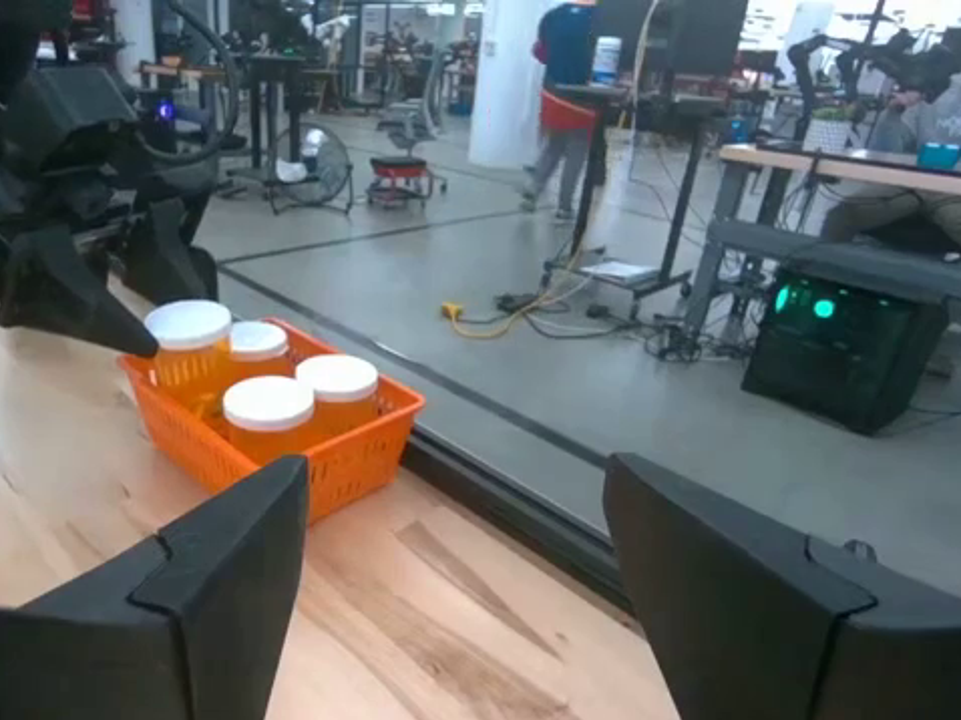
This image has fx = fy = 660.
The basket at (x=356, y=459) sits 234 mm from the gripper's fingertips.
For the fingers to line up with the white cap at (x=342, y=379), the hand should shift 40 mm to the left.
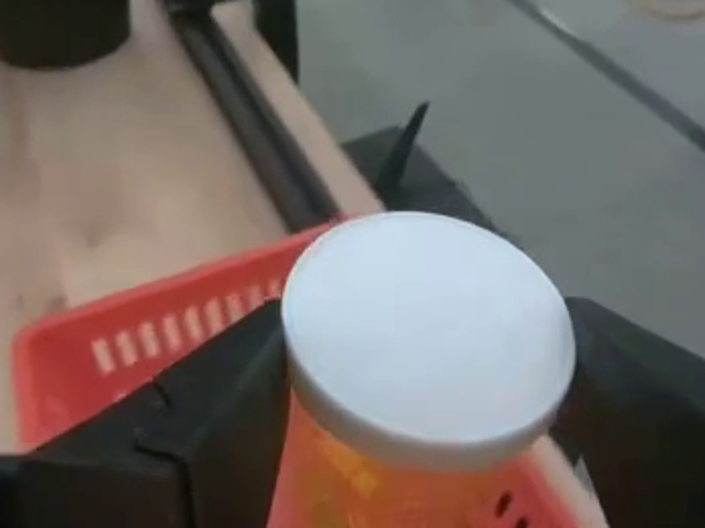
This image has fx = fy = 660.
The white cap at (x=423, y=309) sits 8 mm from the gripper's fingertips.
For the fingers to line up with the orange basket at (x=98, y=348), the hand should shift 95 mm to the left.
